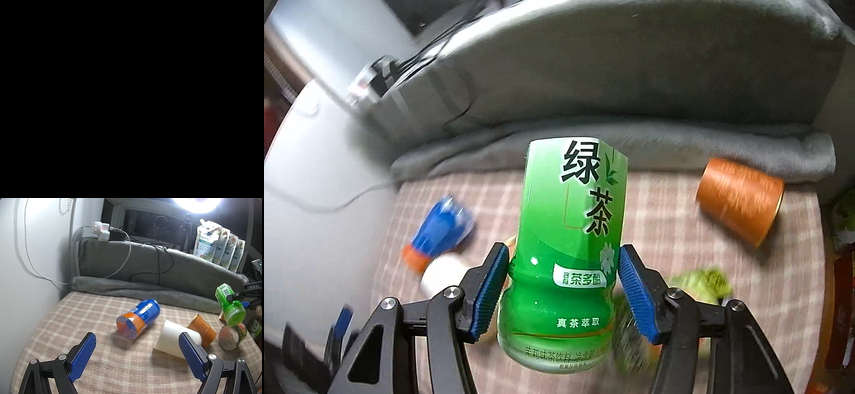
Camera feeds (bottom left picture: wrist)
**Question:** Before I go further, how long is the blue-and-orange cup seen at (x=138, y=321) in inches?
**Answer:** Around 5.0 inches.

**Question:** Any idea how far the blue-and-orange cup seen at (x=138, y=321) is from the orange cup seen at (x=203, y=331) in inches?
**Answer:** Around 6.8 inches.

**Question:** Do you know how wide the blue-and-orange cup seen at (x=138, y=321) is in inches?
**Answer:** Around 2.2 inches.

